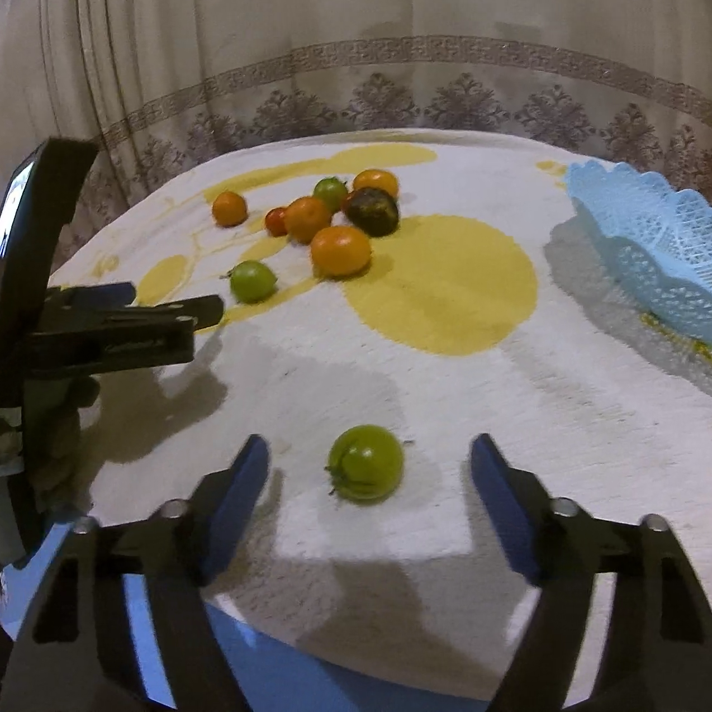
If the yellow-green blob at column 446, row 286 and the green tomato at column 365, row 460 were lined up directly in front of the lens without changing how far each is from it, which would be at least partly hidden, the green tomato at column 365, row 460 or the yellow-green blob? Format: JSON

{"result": "the yellow-green blob"}

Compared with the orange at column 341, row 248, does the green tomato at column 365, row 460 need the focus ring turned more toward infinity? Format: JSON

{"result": "no"}

